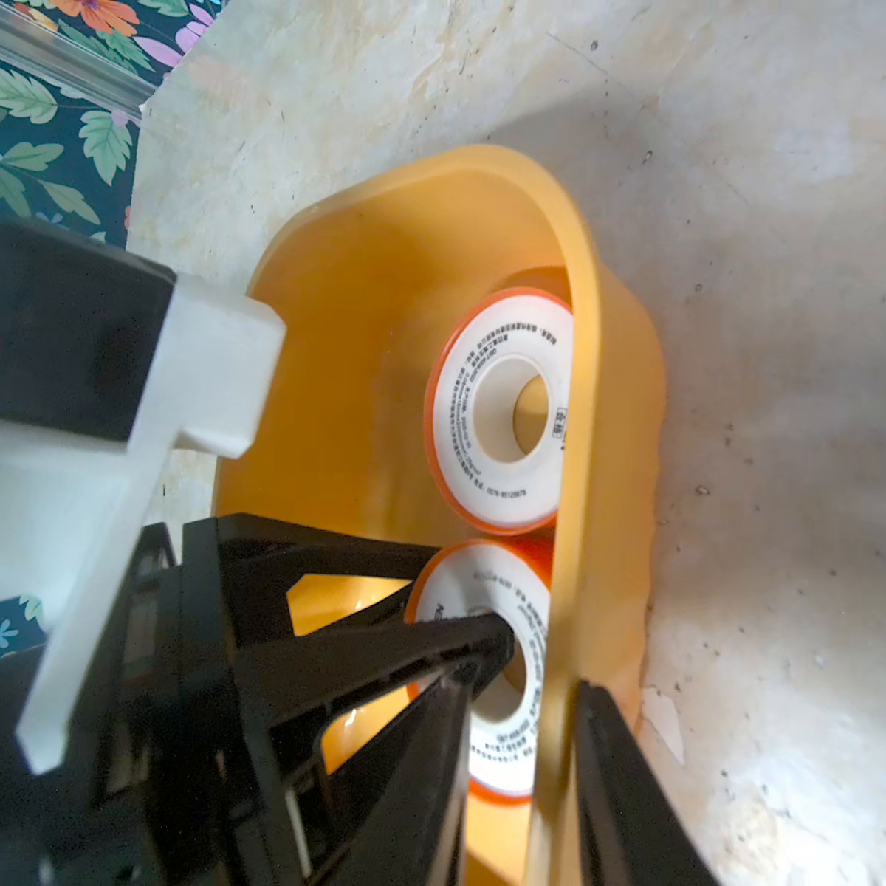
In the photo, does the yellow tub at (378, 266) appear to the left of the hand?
Yes
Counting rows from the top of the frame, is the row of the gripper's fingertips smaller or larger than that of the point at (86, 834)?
The row number is smaller for the gripper's fingertips.
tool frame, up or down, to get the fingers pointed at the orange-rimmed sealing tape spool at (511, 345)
It's up.
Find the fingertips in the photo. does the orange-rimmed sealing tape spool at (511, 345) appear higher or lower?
In the photo, the orange-rimmed sealing tape spool at (511, 345) appears higher than the fingertips.
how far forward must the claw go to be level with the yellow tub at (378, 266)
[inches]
Around 4.7 inches to go.
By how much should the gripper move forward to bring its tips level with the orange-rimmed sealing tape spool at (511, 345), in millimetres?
Estimated 83 millimetres.
